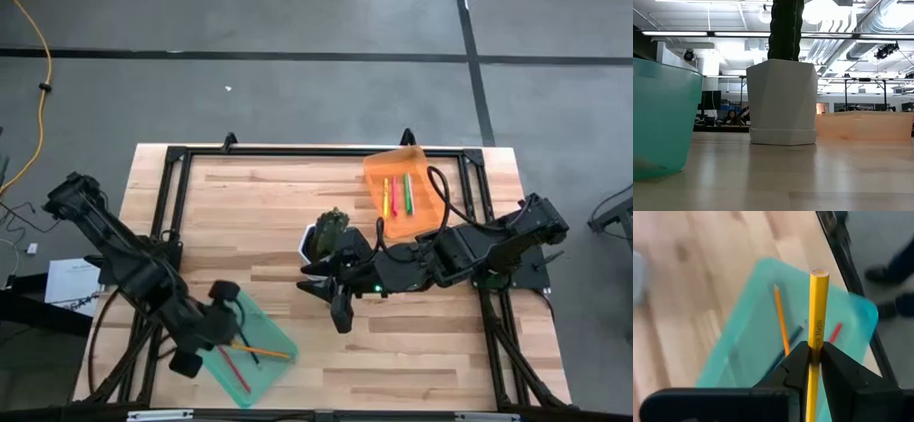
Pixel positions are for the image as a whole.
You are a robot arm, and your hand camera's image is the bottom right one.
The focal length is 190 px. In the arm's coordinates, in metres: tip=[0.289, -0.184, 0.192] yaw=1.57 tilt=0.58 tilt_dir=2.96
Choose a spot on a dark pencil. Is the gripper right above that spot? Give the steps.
Dark pencil: at (791, 342)
Going straight down, the gripper lands at: (792, 357)
Offset right in the image ≈ -0.003 m
Offset up in the image ≈ 0.024 m
Image right, in the arm's axes = (cos(yaw), sin(yaw)) = (cos(1.57), sin(1.57)) = (0.001, 1.000)
Image up, in the arm's axes = (-sin(yaw), cos(yaw)) = (-1.000, 0.001)
Move = offset right * image right + offset up * image up = -0.003 * (0.001, 1.000) + 0.024 * (-1.000, 0.001) = (-0.024, -0.003) m
Goal = tip + move = (0.289, -0.184) + (-0.024, -0.003) = (0.265, -0.187) m
Distance to move = sqrt((-0.024)^2 + (-0.003)^2) = 0.024 m
Lined up (within 0.02 m)? 0.024 >= 0.02, so no
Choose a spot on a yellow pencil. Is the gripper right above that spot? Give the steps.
Yellow pencil: at (817, 307)
Going straight down, the gripper lands at: (792, 357)
Offset right in the image ≈ -0.005 m, ignoring height (the point only appears right of the landing spot because of the viewpoint)
Offset up in the image ≈ 0.019 m
Image right, in the arm's axes = (cos(yaw), sin(yaw)) = (cos(1.57), sin(1.57)) = (0.001, 1.000)
Image up, in the arm's axes = (-sin(yaw), cos(yaw)) = (-1.000, 0.001)
Move = offset right * image right + offset up * image up = -0.005 * (0.001, 1.000) + 0.019 * (-1.000, 0.001) = (-0.019, -0.005) m
Goal = tip + move = (0.289, -0.184) + (-0.019, -0.005) = (0.270, -0.189) m
Distance to move = sqrt((-0.019)^2 + (-0.005)^2) = 0.01965 m
Lined up (within 0.02 m)? 0.01965 < 0.02, so yes
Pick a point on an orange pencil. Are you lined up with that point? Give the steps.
Orange pencil: at (781, 322)
Going straight down, the gripper lands at: (792, 357)
Offset right in the image ≈ -0.019 m
Offset up in the image ≈ 0.056 m
Image right, in the arm's axes = (cos(yaw), sin(yaw)) = (cos(1.57), sin(1.57)) = (0.001, 1.000)
Image up, in the arm's axes = (-sin(yaw), cos(yaw)) = (-1.000, 0.001)
Move = offset right * image right + offset up * image up = -0.019 * (0.001, 1.000) + 0.056 * (-1.000, 0.001) = (-0.056, -0.019) m
Goal = tip + move = (0.289, -0.184) + (-0.056, -0.019) = (0.233, -0.203) m
Distance to move = sqrt((-0.056)^2 + (-0.019)^2) = 0.059 m
Lined up (within 0.02 m)? 0.059 >= 0.02, so no
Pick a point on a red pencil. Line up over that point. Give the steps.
Red pencil: at (835, 333)
Going straight down, the gripper lands at: (792, 357)
Offset right in the image ≈ 0.072 m
Offset up in the image ≈ 0.041 m
Image right, in the arm's axes = (cos(yaw), sin(yaw)) = (cos(1.57), sin(1.57)) = (0.001, 1.000)
Image up, in the arm's axes = (-sin(yaw), cos(yaw)) = (-1.000, 0.001)
Move = offset right * image right + offset up * image up = 0.072 * (0.001, 1.000) + 0.041 * (-1.000, 0.001) = (-0.041, 0.072) m
Goal = tip + move = (0.289, -0.184) + (-0.041, 0.072) = (0.248, -0.112) m
Distance to move = sqrt((-0.041)^2 + 0.072^2) = 0.083 m
Already lined up (within 0.02 m)? 0.083 >= 0.02, so no
